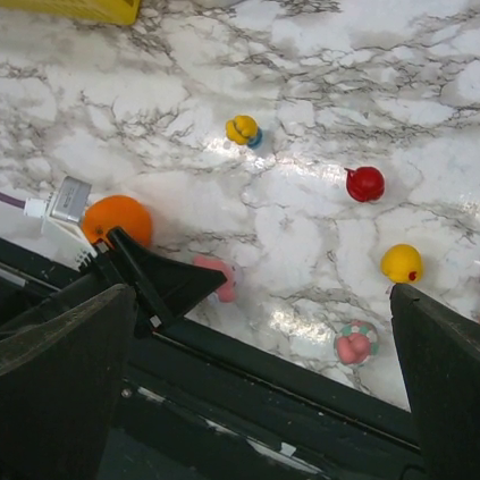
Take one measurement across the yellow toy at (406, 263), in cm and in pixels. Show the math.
True span ≈ 3.6 cm
Endpoints: (380, 263), (421, 263)
Span in pixels = 421 - 380 = 41 px
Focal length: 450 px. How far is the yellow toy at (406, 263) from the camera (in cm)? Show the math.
Distance = focal length × true span / span in pixels = 450 × 3.6 / 41 = 39.5 cm
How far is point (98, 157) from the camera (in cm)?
56.3
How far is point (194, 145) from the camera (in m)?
0.523
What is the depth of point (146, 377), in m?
0.533
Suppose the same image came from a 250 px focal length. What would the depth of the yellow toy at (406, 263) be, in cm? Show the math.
Distance = focal length × true span / span in pixels = 250 × 3.6 / 41 = 22.0 cm
